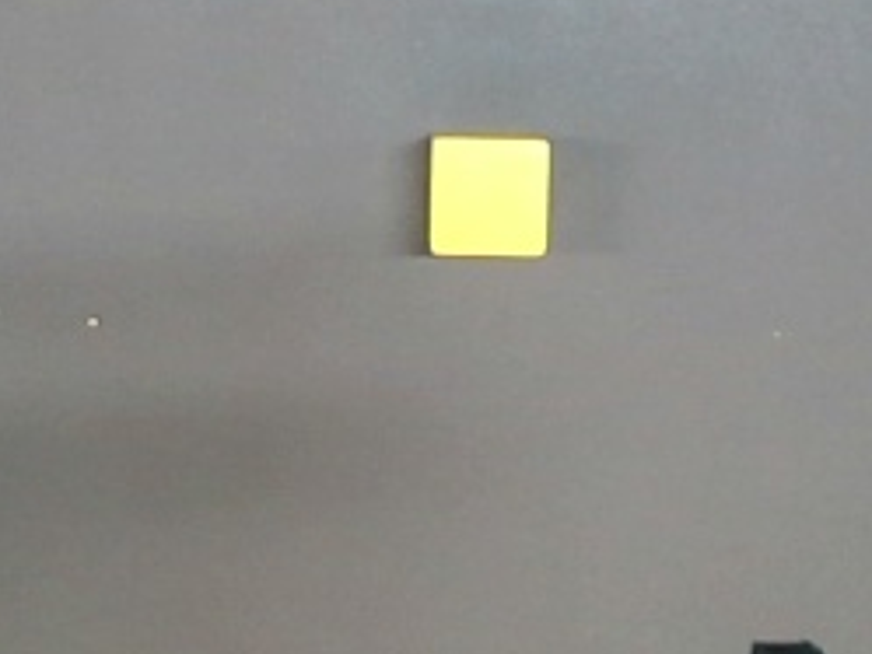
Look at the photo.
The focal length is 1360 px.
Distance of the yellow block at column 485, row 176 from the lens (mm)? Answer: Approximately 566 mm.
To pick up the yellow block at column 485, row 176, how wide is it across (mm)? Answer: The yellow block at column 485, row 176: about 48 mm.
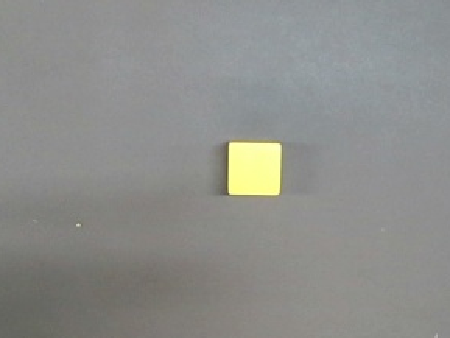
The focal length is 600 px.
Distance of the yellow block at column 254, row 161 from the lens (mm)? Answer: Approximately 565 mm.
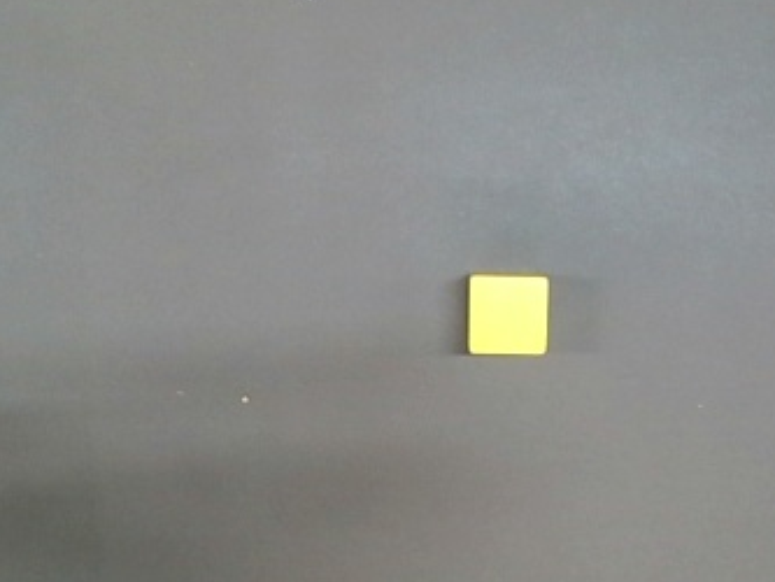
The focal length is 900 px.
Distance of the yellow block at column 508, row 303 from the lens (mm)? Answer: Approximately 565 mm.
